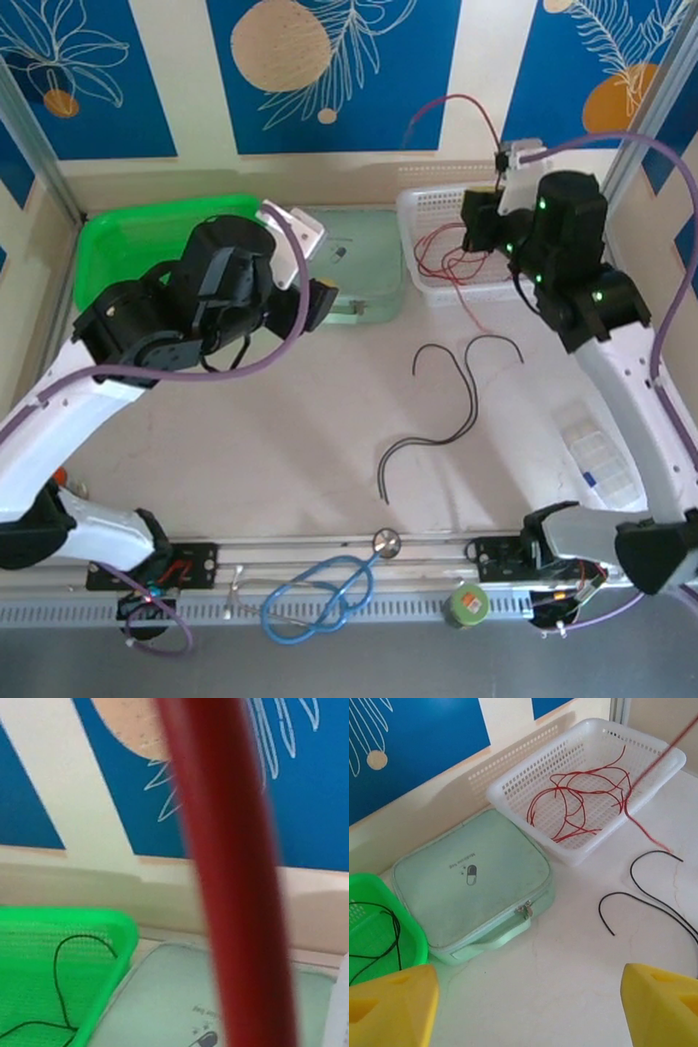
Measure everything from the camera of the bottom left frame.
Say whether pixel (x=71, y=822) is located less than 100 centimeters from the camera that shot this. Yes
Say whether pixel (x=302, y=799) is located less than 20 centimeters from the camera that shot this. No
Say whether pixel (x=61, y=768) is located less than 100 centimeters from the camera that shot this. Yes
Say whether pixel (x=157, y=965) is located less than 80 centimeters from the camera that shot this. Yes
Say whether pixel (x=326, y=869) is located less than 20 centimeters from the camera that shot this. No
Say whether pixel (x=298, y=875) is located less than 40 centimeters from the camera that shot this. No
